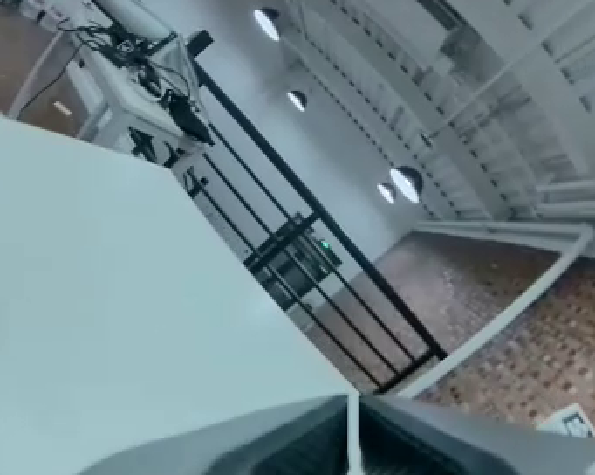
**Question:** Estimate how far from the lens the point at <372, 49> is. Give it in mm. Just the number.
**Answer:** 2815

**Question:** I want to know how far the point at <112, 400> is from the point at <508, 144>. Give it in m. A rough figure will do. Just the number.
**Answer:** 2.78

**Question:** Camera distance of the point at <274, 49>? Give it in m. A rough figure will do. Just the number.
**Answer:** 4.31

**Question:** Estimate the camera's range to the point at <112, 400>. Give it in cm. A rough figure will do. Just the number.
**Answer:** 19

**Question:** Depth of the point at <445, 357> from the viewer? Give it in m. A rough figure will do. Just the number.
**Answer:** 1.58

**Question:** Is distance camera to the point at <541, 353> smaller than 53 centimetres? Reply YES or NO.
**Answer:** NO

